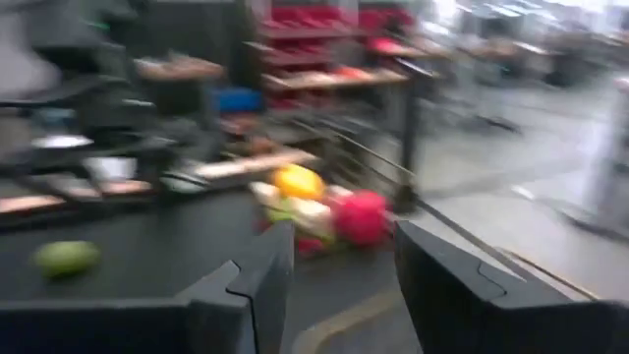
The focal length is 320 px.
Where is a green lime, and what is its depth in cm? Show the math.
Location: (64, 259)
Opposite edges: (64, 242), (69, 274)
Span in the image = √((69 − 64)² + (274 − 242)²) = 32 px
Real span ≈ 4.9 cm
Depth = focal length × real span ÷ span in the image = 320 × 4.9 ÷ 32 = 49.0 cm
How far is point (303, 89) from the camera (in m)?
4.21
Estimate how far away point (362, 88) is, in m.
4.27
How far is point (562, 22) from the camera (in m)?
4.41
